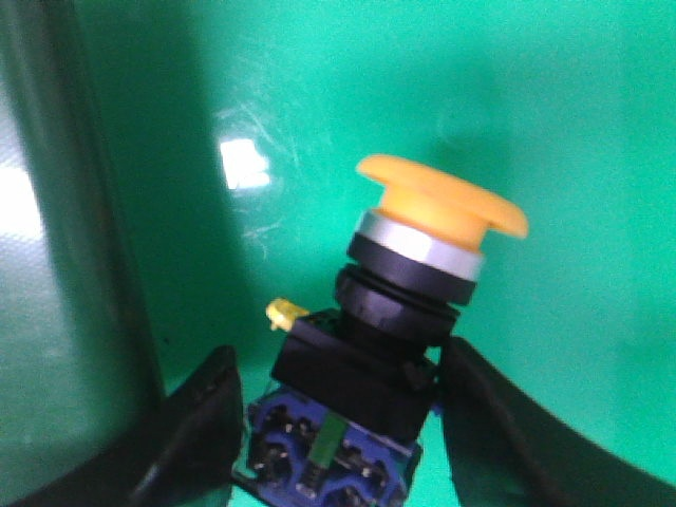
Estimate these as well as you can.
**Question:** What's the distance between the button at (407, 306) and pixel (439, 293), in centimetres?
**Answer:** 0.7

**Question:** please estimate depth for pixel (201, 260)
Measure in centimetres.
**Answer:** 15.4

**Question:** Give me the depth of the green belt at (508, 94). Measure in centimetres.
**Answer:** 15.2

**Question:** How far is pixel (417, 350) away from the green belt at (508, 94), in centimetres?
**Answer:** 8.6

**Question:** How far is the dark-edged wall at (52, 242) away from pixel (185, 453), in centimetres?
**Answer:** 4.9

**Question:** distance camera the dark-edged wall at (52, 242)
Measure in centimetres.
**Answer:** 9.8

